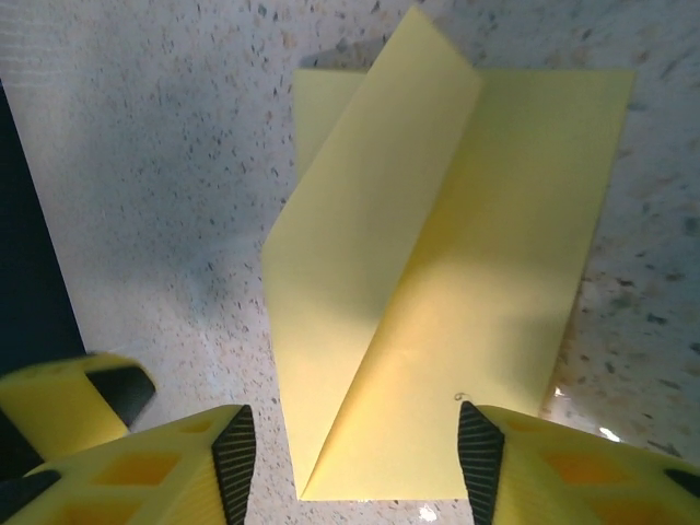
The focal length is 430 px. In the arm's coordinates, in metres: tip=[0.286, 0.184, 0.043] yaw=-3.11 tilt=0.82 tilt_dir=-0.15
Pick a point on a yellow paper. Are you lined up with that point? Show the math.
Yellow paper: at (470, 328)
Going straight down, the gripper lands at: (447, 367)
Gap right in the picture ≈ 0.005 m
Gap up in the picture ≈ 0.013 m
Picture right, in the arm's axes = (cos(yaw), sin(yaw)) = (cos(-3.11), sin(-3.11)) = (-1.000, -0.032)
Picture up, in the arm's axes = (-sin(yaw), cos(yaw)) = (0.032, -1.000)
Move = gap right × picture right + gap up × picture up = 0.005 × (-1.000, -0.032) + 0.013 × (0.032, -1.000) = (-0.005, -0.013) m
Goal = tip + move = (0.286, 0.184) + (-0.005, -0.013) = (0.281, 0.171) m
Distance to move = √((-0.005)² + (-0.013)²) = 0.014 m
Lined up (within 0.02 m)? 0.014 < 0.02, so yes
